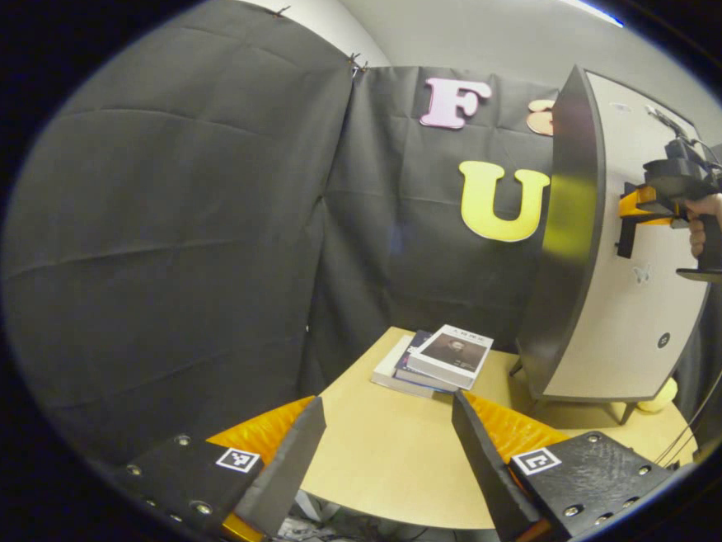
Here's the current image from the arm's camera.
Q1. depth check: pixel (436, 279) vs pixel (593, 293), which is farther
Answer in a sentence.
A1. Comparing pixel (436, 279) with pixel (593, 293), the object at greater depth is pixel (436, 279).

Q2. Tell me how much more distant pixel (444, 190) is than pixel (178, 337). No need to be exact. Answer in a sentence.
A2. Pixel (444, 190) is farther from the camera than pixel (178, 337) by 18 cm.

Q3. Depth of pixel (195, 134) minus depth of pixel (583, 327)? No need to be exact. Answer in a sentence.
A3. The distance from the camera to pixel (195, 134) exceeds that to pixel (583, 327) by 25 cm.

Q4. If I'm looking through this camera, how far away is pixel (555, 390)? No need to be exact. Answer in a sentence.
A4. From the lens, pixel (555, 390) is about 40 cm away.

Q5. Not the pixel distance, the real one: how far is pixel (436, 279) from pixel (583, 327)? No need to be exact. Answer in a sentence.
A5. Pixel (436, 279) and pixel (583, 327) are 61 cm apart.

